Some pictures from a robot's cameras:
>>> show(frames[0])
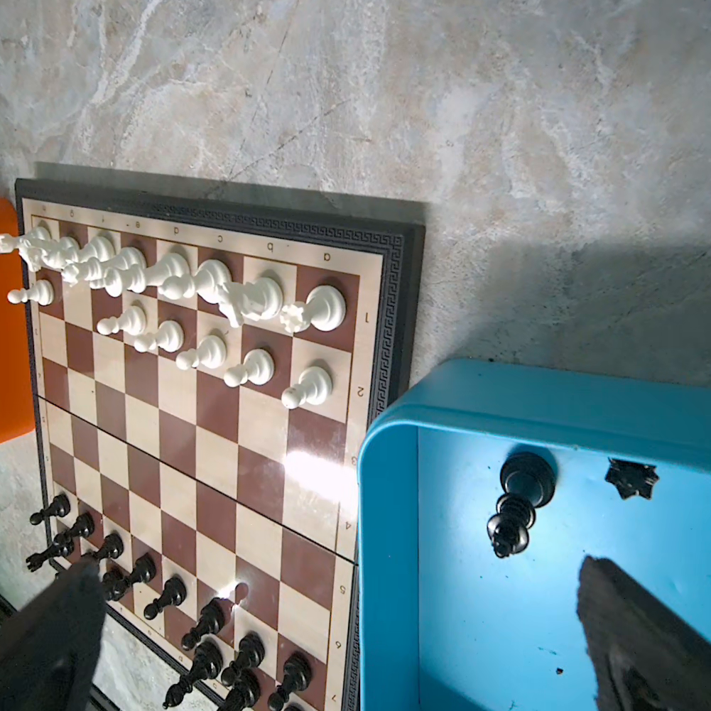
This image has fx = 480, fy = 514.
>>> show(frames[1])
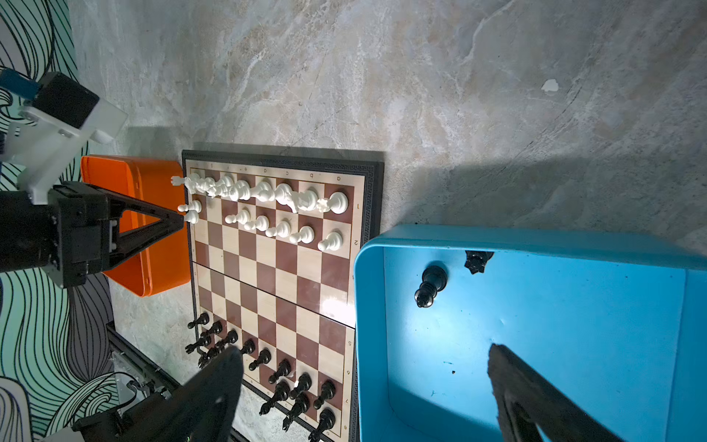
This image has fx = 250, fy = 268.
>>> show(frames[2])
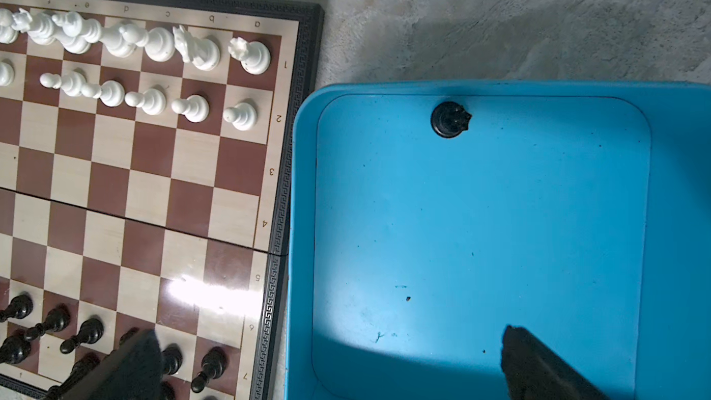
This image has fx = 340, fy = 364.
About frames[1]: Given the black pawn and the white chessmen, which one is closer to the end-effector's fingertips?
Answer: the white chessmen
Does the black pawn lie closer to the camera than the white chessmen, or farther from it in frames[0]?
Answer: farther
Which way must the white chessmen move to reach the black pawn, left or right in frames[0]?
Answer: left
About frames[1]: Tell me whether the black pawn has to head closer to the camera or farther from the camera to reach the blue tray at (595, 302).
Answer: closer
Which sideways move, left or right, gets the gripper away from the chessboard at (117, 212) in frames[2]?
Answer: right
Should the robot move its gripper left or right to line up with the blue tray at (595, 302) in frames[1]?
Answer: right
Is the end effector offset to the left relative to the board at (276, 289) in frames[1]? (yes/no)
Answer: no
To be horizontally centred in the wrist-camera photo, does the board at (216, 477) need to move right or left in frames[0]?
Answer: right
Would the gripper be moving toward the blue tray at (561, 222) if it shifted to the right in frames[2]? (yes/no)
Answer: yes
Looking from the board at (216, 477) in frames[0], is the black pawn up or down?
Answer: down
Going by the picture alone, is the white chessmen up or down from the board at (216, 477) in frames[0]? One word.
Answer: up
